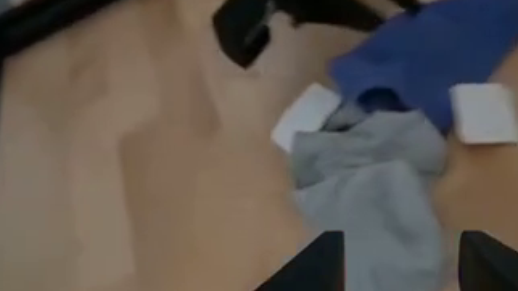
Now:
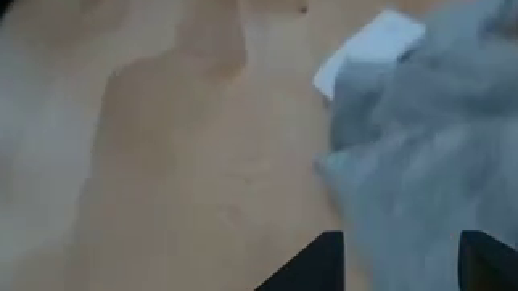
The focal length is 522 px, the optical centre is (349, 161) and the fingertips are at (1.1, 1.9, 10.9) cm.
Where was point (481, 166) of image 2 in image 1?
[381, 194]
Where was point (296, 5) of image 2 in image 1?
[247, 72]
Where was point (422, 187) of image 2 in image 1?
[350, 211]
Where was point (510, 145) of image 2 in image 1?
[395, 181]
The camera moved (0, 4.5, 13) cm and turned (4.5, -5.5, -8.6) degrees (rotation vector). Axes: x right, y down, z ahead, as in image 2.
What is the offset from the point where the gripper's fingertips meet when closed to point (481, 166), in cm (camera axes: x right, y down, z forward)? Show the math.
Same point in image 1: (381, 194)
Lens distortion: small
Without the rotation = (381, 194) rotated by (-4.5, 5.5, 8.6) degrees = (424, 244)
Shift in y = 244 - 166 = 78 px
Pixels from centre = 244 - 161 = 83 px
Depth = (focal length * move down - pixels from centre * move ahead) / shift = (522 * 4.5 - 83 * 13) / 78 = (2349 - 1079) / 78 = 1270 / 78 = 16.3 cm
Right of the camera = (x - centre x) * depth / focal length = (481 - 349) * 16.3 / 522 = 4.1 cm
Down from the camera = (y - centre y) * depth / focal length = (166 - 161) * 16.3 / 522 = 0.2 cm
From the fingertips = (right, down, depth) - fingertips = (4.1, 0.2, 16.3) - (1.1, 1.9, 10.9) = (3.0, -1.7, 5.4) cm
Would the fingertips close on that exact spot? no
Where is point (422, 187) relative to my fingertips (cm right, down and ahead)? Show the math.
Same point in image 1: (350, 211)
Lens distortion: small
Without the rotation = (350, 211) rotated by (-4.5, 5.5, 8.6) degrees = (390, 256)
Shift in y = 256 - 187 = 69 px
Pixels from centre = 256 - 161 = 95 px
Depth = (focal length * move down - pixels from centre * move ahead) / shift = (522 * 4.5 - 95 * 13) / 69 = (2349 - 1235) / 69 = 1114 / 69 = 16.1 cm
Right of the camera = (x - centre x) * depth / focal length = (422 - 349) * 16.1 / 522 = 2.3 cm
Down from the camera = (y - centre y) * depth / focal length = (187 - 161) * 16.1 / 522 = 0.8 cm
From the fingertips = (right, down, depth) - fingertips = (2.3, 0.8, 16.1) - (1.1, 1.9, 10.9) = (1.2, -1.1, 5.2) cm
Would the fingertips close on that exact spot? no
